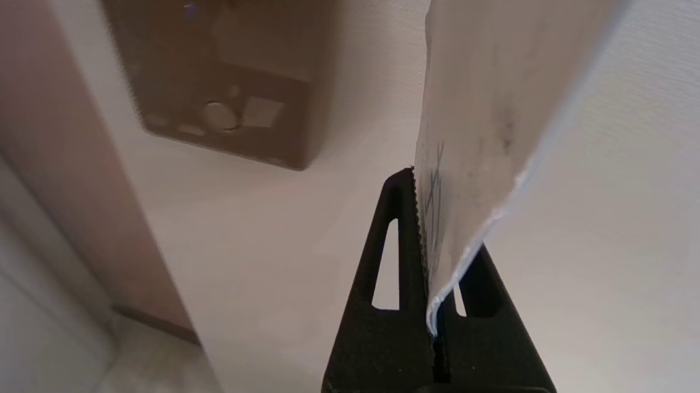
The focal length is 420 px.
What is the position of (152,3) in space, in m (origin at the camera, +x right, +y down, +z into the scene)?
(-0.065, -0.063, 0.144)

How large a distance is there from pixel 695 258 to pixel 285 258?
240 mm

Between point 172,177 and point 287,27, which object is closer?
point 287,27

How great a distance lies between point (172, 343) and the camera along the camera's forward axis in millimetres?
946

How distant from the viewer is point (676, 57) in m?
0.13

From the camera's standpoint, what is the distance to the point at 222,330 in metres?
0.46

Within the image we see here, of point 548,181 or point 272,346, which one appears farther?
point 272,346

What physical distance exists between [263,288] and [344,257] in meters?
0.10

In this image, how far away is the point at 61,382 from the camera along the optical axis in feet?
2.55

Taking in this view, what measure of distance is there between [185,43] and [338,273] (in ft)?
0.62

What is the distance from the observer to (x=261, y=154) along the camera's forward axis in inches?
7.29

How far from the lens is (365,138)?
192 mm

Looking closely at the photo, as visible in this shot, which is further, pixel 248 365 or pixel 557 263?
pixel 248 365

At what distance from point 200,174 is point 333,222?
0.08 m

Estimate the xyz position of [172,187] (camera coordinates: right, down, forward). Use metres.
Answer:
(-0.110, -0.006, 0.268)

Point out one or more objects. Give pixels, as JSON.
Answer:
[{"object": "sign", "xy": [487, 133]}]

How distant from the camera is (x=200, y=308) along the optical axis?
1.373ft

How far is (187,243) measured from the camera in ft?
1.04
